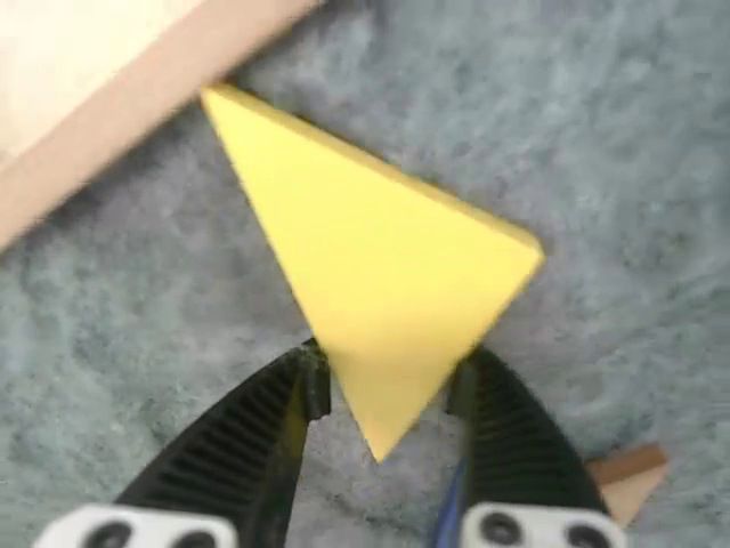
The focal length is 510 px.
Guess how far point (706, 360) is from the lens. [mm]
110 mm

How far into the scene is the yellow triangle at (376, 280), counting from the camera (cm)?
10.6 cm

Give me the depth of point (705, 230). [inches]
3.8 in

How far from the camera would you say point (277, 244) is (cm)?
10.4 cm

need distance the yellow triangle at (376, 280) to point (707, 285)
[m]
0.065 m

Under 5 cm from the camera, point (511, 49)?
No

